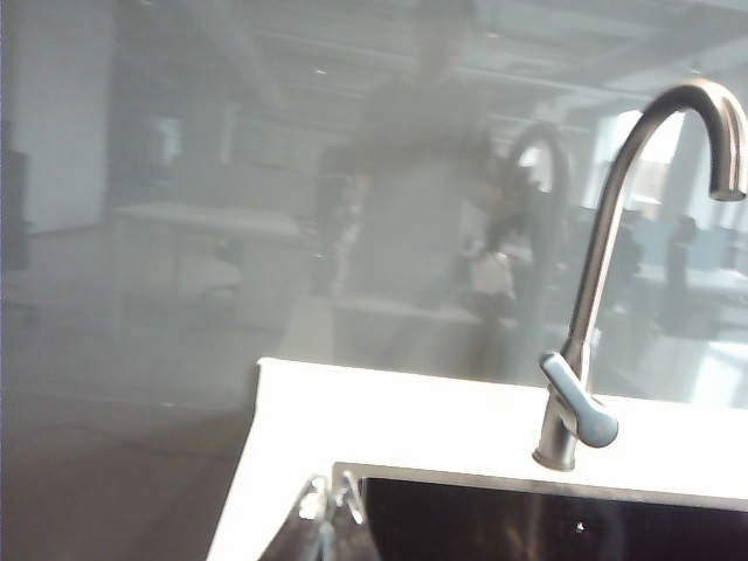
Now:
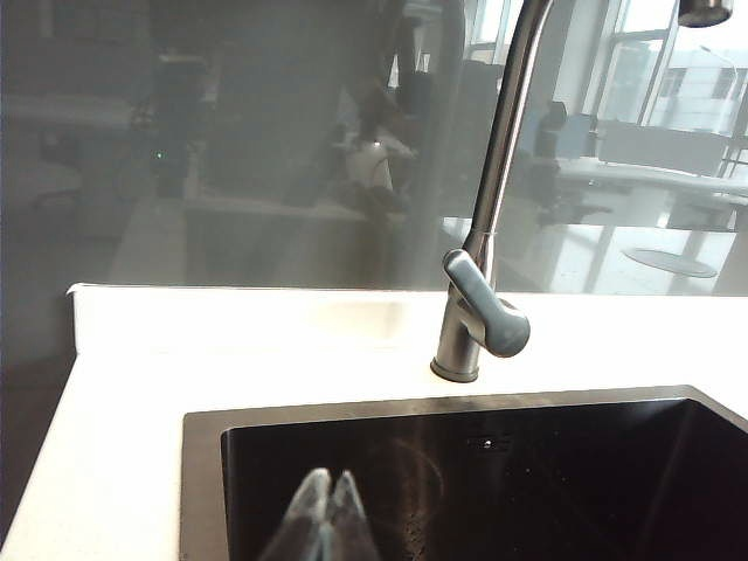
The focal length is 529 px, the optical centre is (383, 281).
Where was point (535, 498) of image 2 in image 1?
out of view
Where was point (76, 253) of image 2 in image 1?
[266, 335]
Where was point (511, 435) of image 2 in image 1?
[603, 523]
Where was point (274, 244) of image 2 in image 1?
[406, 338]
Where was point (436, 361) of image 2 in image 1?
[538, 451]
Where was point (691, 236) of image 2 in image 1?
out of view
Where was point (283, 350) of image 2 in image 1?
[407, 425]
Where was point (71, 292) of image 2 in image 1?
[259, 364]
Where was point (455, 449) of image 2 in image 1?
[549, 528]
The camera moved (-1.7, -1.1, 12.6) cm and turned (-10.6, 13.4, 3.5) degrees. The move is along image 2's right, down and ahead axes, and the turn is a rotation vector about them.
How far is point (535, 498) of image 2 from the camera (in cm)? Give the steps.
Match in image 1: out of view, so can't triangulate
Depth ≈ 50.0 cm
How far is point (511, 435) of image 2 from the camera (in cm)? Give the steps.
Match in image 1: (603, 523)
Lens distortion: small
With the camera's turn undone = (603, 523) rotated by (10.6, -13.4, -3.5) degrees = (469, 393)
Parallax in x = 469 − 511 = -42 px
Pixels from centre = 469 − 383 = 86 px
Depth = (focal length × move right − pixels from centre × move ahead) ÷ parallax = (529 × (-1.7) − 86 × 12.6) ÷ (-42) = (-899.3 − 1083.6) ÷ (-42) = -1982.9 ÷ (-42) = 47.2 cm
